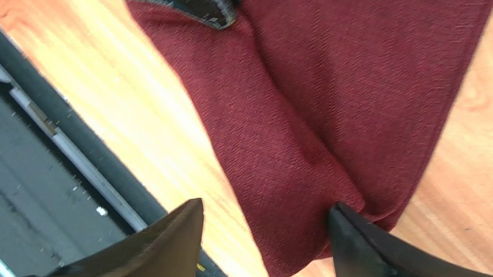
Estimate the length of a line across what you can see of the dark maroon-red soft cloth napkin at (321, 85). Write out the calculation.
Real size: about 13.1 cm
Edges: (211, 138), (492, 5)
Apparent size = sqrt((492 - 211)^2 + (138 - 5)^2) = 311 px
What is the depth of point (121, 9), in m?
0.189
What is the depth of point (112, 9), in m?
0.191
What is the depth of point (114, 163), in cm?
23.9
